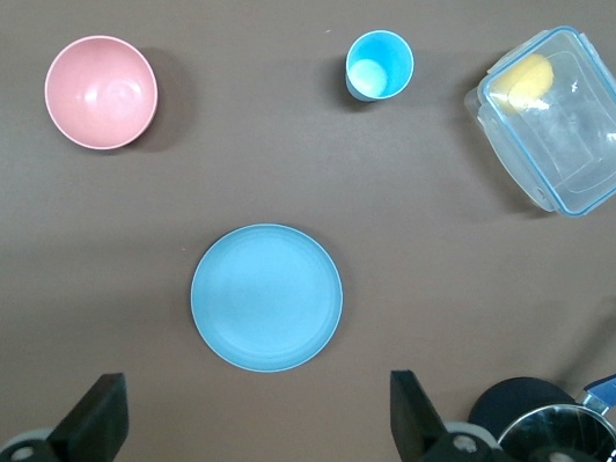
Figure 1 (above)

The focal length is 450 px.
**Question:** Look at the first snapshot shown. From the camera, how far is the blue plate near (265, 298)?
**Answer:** I'd say 61.0 cm.

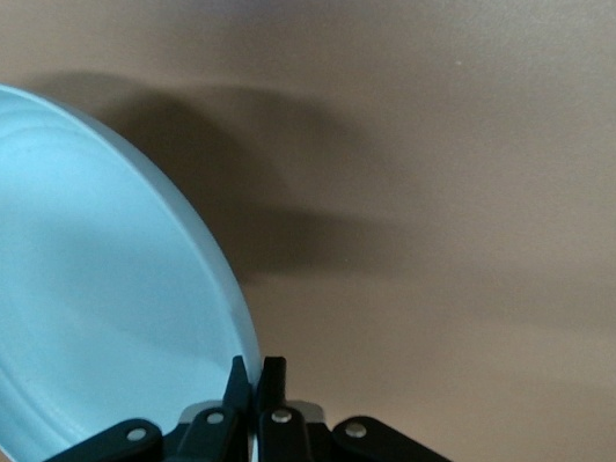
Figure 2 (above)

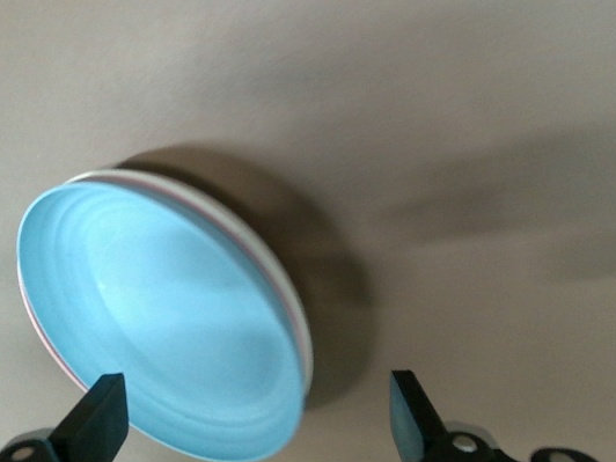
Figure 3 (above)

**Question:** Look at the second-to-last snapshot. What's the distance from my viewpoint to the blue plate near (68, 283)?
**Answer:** It's about 20.0 cm away.

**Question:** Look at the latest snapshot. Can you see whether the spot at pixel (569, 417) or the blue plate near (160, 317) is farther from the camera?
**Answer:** The blue plate near (160, 317), by depth.

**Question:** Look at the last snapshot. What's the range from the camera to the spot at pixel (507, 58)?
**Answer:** 16.9 cm from the camera.

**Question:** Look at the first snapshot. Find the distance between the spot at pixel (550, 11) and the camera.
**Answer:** Roughly 58.5 cm from the viewpoint.

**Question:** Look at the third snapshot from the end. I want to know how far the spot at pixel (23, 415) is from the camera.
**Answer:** Depth: 61.6 cm.

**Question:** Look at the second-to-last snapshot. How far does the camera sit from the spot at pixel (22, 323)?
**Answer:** 21.3 cm, roughly.

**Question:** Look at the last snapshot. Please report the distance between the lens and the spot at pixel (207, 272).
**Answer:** It's about 24.9 cm away.

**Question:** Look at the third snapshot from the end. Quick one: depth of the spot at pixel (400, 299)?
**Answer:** It's roughly 62.1 cm from the lens.

